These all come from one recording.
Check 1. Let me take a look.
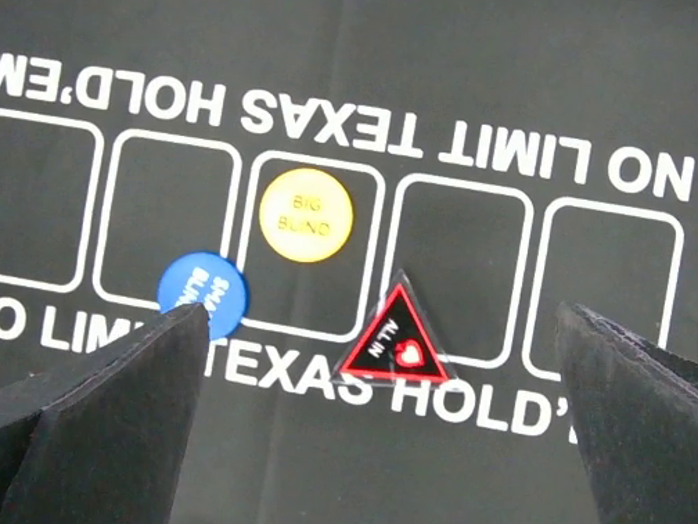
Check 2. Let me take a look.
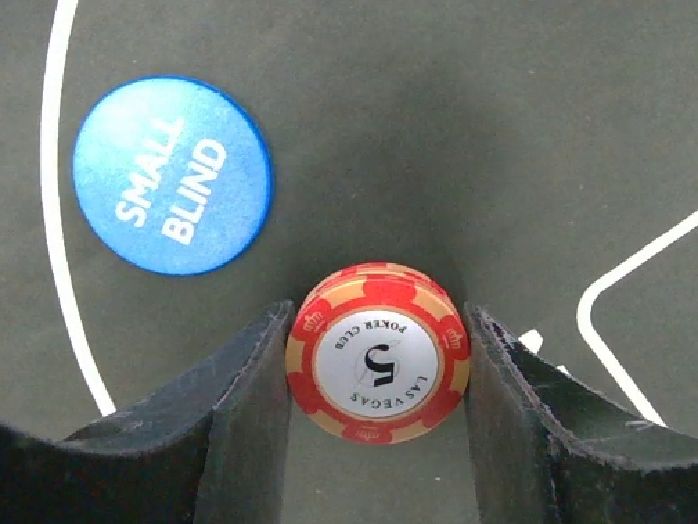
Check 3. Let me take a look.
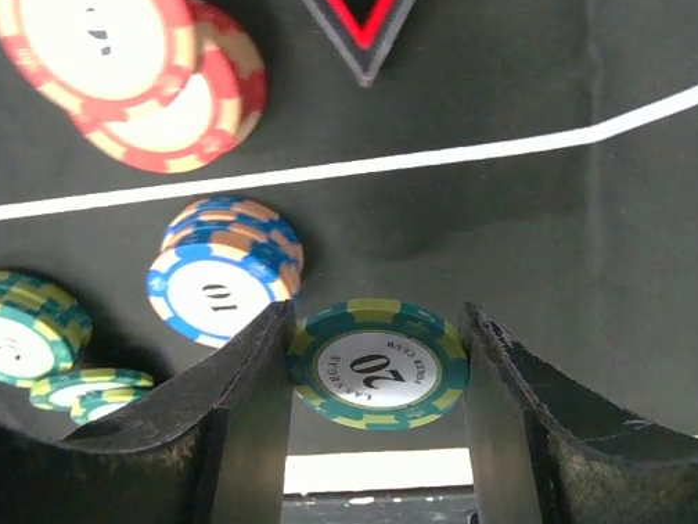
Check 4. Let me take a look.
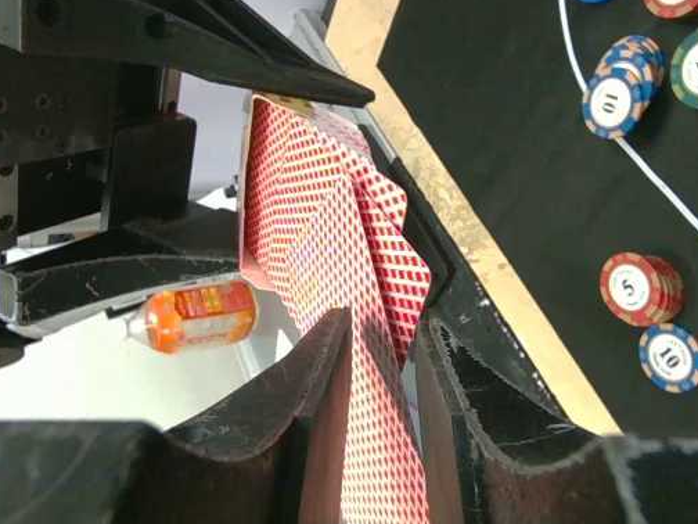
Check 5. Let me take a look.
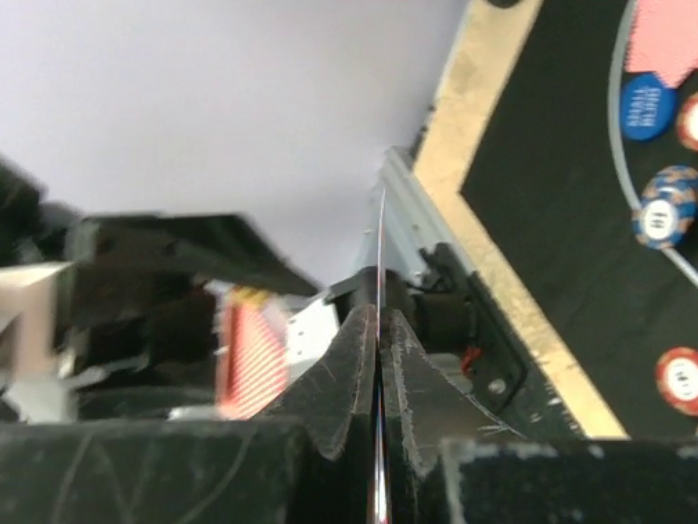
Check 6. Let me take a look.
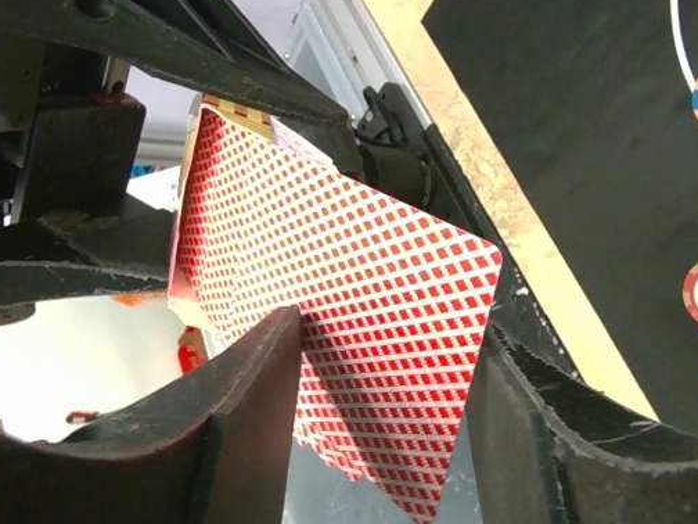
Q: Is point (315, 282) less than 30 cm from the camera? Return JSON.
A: {"estimate": true}
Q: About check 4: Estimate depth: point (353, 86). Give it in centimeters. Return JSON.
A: {"estimate_cm": 22.5}
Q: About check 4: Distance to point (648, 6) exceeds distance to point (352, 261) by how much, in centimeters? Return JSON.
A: {"estimate_cm": 14.7}
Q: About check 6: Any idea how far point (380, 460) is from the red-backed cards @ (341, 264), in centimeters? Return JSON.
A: {"estimate_cm": 4.6}
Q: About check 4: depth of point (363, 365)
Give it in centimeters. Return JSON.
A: {"estimate_cm": 15.9}
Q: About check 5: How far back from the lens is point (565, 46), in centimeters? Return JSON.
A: {"estimate_cm": 50.8}
